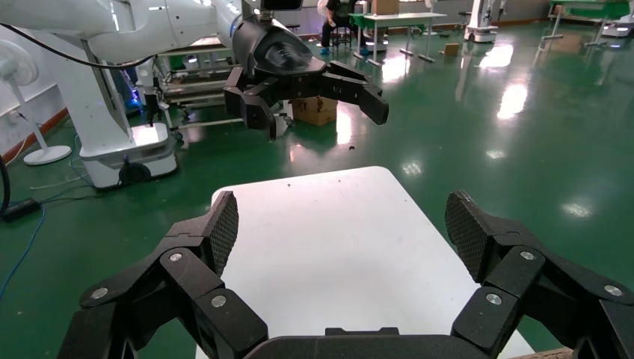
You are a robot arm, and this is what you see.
Along the camera's viewing axis, the spot at pixel (530, 277) is 0.1 metres out.
The distance between the lens and the spot at pixel (171, 152) is 2.2 metres.
Of the two, the spot at pixel (143, 140) and the spot at pixel (516, 79), the farther is the spot at pixel (516, 79).
The spot at pixel (587, 114) and the spot at pixel (72, 265) differ in depth, and the closer of them is the spot at pixel (72, 265).
The estimated distance from the spot at pixel (530, 277) to the spot at pixel (171, 152) is 2.4 metres.
From where the picture was taken, the spot at pixel (525, 196) is about 1.9 metres away.
